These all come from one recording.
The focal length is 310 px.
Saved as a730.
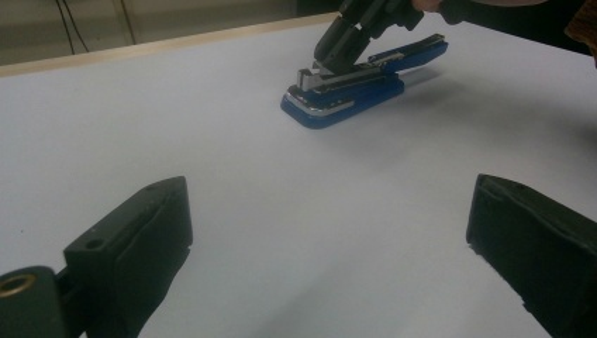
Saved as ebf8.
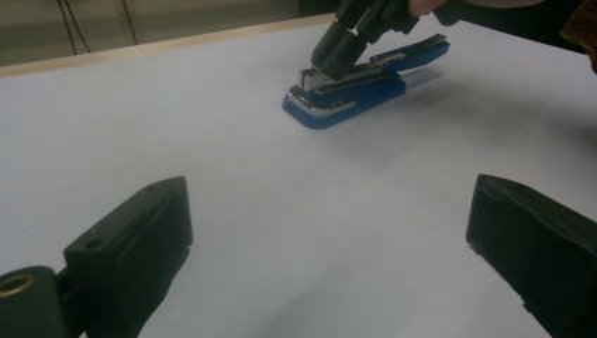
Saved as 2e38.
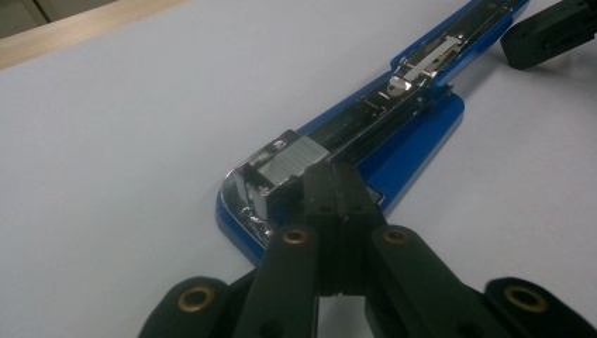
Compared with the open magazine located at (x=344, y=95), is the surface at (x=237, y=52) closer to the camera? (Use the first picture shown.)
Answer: no
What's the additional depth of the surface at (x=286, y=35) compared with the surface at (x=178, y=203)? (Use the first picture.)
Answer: Roughly 36.4 centimetres farther from the camera.
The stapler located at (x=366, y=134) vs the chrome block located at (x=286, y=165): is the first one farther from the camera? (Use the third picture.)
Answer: yes
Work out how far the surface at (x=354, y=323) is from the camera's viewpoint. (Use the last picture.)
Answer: It's about 10.4 centimetres away.
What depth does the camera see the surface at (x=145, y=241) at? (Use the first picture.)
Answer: Roughly 6.7 centimetres.
